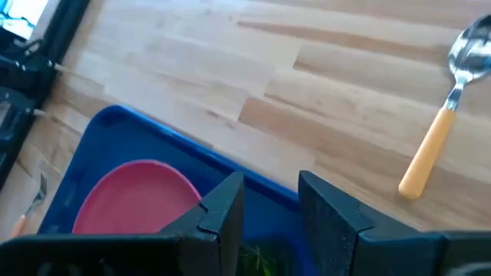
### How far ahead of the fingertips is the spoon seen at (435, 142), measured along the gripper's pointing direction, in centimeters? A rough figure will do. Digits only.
14

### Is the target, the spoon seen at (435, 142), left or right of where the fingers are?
right

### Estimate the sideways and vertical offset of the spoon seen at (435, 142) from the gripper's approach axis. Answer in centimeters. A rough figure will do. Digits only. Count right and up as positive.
17, -4

